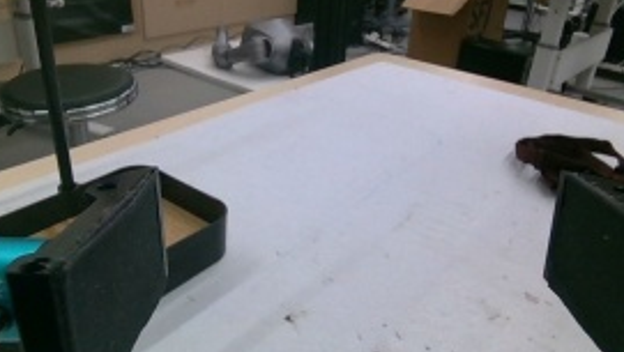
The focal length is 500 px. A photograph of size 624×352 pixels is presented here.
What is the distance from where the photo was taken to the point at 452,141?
0.496 m

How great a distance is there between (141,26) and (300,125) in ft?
8.676

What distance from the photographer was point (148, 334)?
258mm

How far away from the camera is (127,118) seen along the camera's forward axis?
210.3 cm

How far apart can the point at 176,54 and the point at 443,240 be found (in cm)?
280.5

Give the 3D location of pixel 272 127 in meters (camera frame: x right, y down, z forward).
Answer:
(-0.039, -0.049, 0.502)

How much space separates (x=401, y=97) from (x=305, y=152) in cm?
20.1

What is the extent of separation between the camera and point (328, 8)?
1513 mm

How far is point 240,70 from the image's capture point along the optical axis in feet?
8.714

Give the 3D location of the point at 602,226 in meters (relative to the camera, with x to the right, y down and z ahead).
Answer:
(0.045, 0.008, 0.078)

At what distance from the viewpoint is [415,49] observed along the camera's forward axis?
7.772ft

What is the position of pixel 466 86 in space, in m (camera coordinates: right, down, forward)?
(0.203, -0.119, 0.660)

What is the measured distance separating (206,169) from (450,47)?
205.5 centimetres

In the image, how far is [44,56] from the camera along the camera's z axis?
0.275m

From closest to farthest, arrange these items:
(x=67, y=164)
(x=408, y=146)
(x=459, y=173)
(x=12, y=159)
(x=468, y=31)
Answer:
(x=67, y=164), (x=459, y=173), (x=408, y=146), (x=12, y=159), (x=468, y=31)

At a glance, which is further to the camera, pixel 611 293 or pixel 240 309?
pixel 240 309

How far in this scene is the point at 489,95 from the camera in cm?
62.6

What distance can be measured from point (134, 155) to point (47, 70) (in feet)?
0.519

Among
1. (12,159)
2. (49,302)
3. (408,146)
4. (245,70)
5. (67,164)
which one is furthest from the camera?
(245,70)

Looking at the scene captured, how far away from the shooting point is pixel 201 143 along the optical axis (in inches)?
18.13

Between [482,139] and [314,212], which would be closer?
[314,212]

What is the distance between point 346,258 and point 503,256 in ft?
0.347

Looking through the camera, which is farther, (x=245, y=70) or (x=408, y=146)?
(x=245, y=70)
